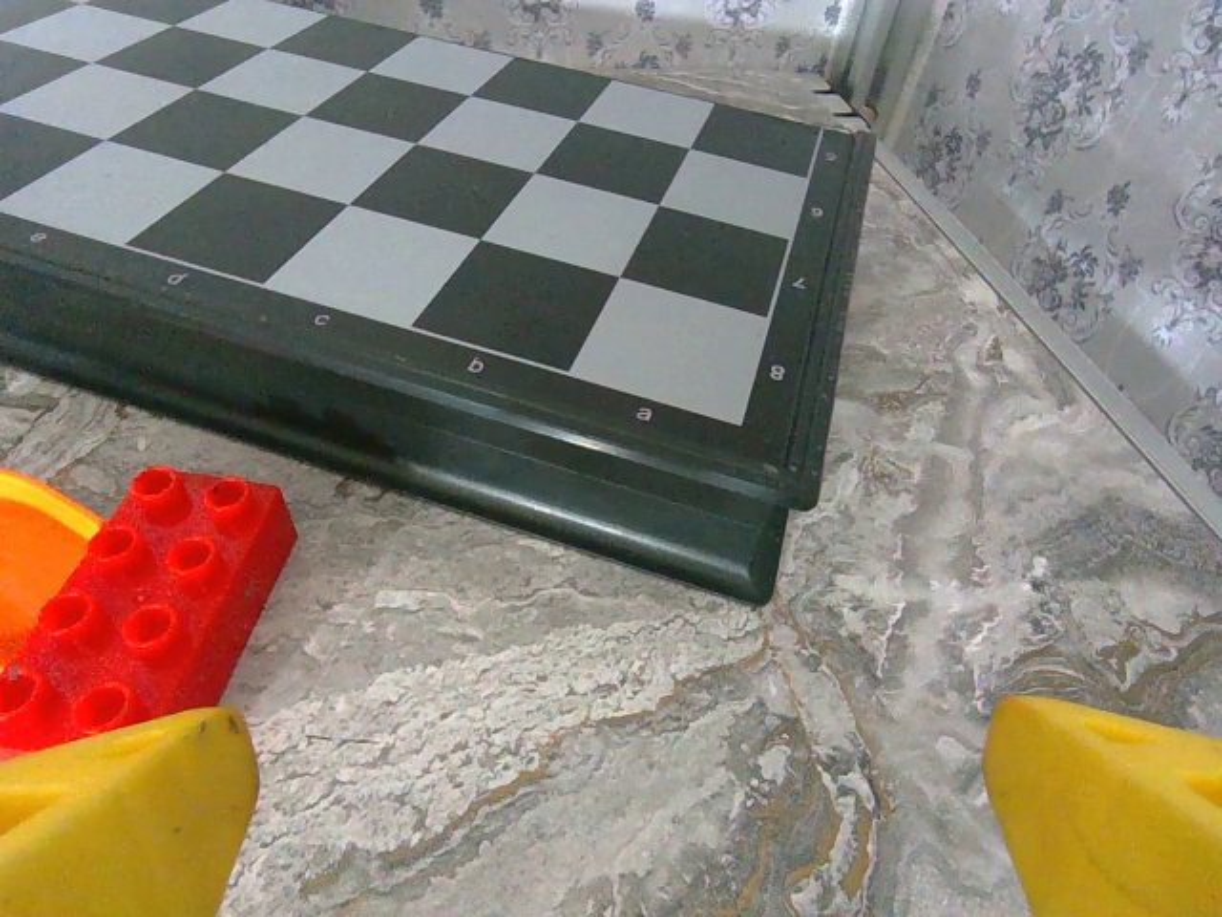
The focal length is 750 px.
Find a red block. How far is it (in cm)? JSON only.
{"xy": [142, 639], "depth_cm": 14.0}
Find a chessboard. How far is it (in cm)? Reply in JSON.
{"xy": [531, 295], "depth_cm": 18.8}
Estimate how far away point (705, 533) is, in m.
0.176
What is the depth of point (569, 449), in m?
0.168
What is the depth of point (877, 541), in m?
0.198
